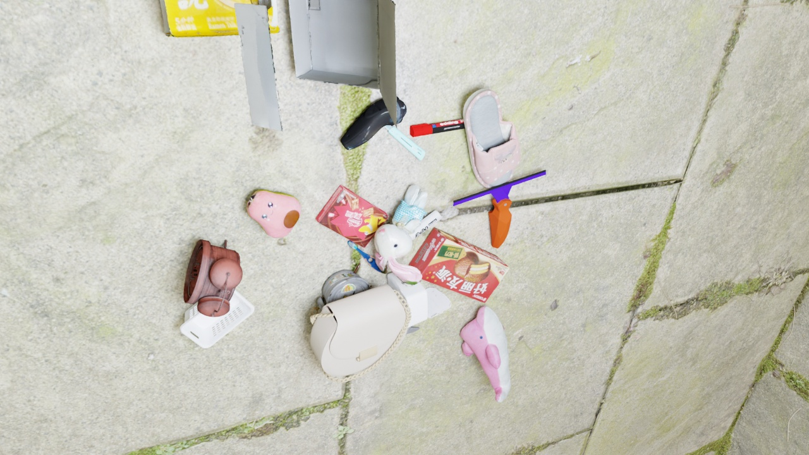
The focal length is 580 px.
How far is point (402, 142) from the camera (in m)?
1.161
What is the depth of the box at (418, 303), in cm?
134.0
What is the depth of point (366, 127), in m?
1.078
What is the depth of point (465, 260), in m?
1.351
